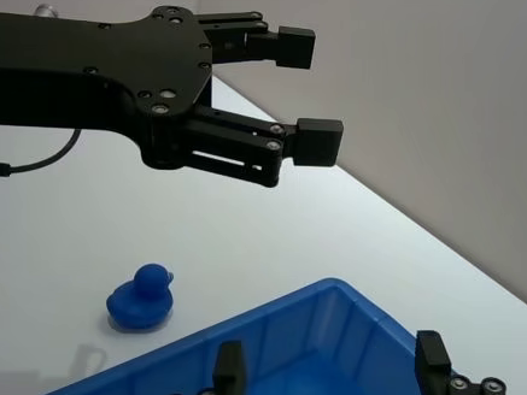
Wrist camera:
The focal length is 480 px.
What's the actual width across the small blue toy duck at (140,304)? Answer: 5.8 centimetres
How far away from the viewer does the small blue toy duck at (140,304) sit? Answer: 37.1 centimetres
